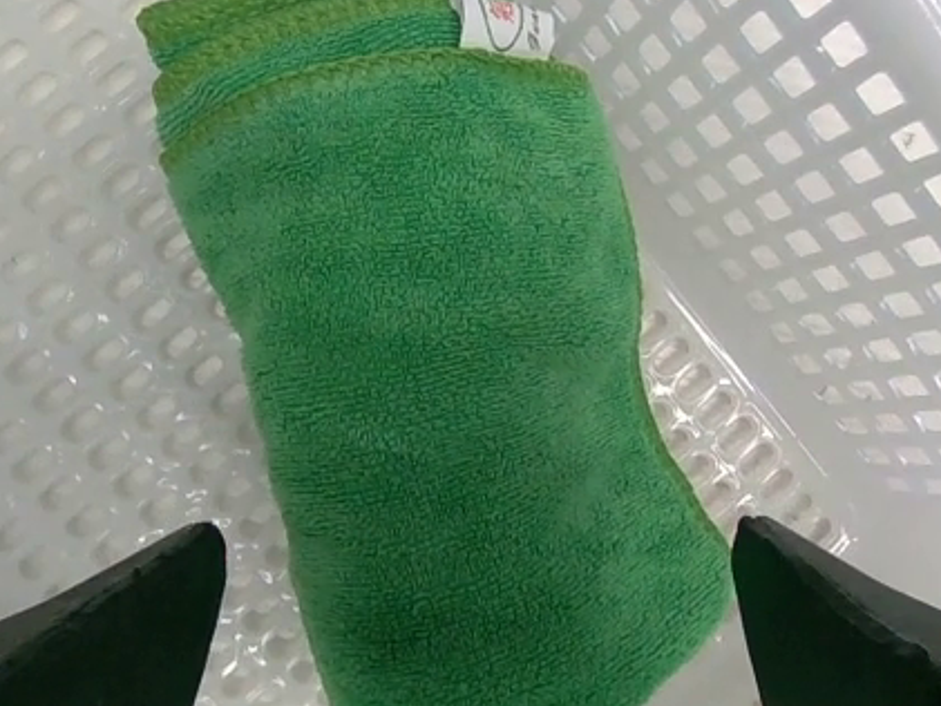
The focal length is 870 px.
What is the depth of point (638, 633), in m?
0.177
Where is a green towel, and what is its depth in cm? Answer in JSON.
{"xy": [396, 197], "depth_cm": 15.3}
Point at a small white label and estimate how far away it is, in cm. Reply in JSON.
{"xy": [501, 25], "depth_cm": 16.3}
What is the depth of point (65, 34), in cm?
20.9
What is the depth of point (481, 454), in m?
0.160
